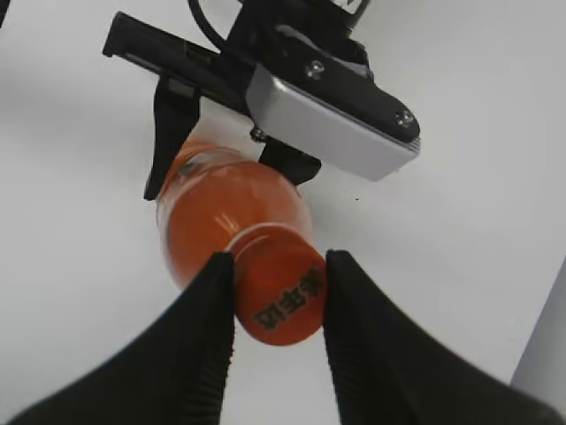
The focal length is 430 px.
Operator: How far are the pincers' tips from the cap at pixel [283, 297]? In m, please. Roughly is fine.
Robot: 0.01 meters
